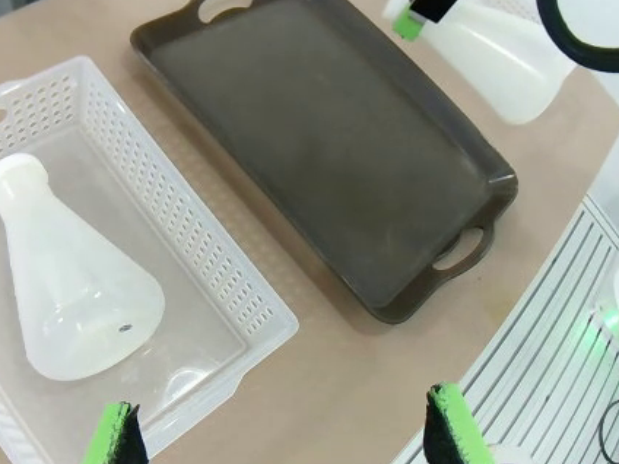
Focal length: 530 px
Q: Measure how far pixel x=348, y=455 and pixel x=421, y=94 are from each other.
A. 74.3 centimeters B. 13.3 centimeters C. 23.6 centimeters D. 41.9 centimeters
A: D
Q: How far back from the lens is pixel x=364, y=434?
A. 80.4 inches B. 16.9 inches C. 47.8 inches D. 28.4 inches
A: B
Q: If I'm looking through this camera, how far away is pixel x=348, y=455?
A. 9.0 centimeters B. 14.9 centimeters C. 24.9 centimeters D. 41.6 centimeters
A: D
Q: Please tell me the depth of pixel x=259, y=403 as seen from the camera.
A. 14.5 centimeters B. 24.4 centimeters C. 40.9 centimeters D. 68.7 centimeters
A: C
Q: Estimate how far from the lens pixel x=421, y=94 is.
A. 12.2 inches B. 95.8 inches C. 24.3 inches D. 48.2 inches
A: C
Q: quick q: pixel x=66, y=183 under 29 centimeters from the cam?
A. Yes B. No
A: B
